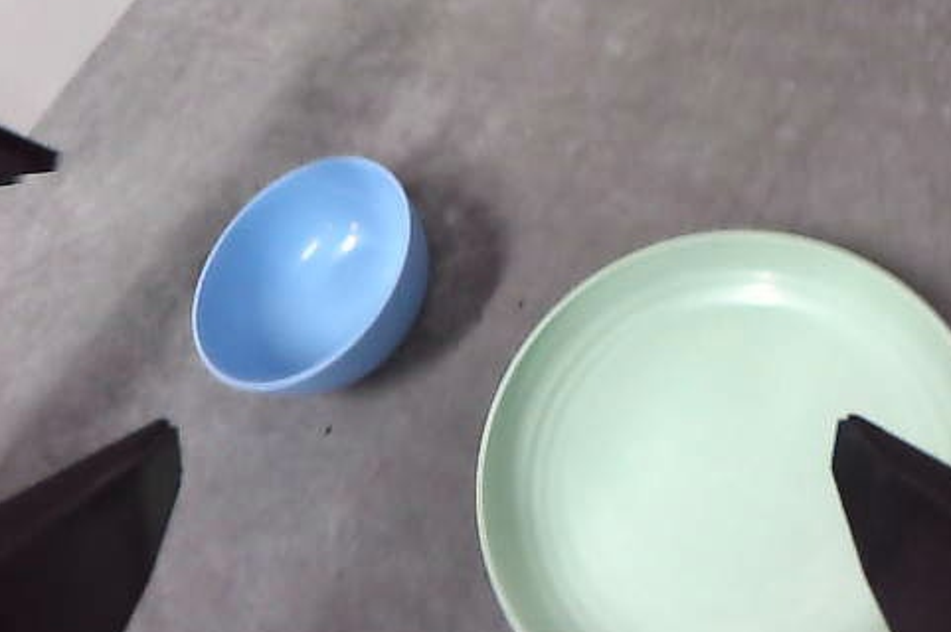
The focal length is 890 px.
the blue bowl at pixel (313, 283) horizontal side vs hand: left
TCP centering move for the green plate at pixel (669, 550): right by 6.4 cm, down by 17.3 cm
gripper advance to level with the green plate: 18.0 cm
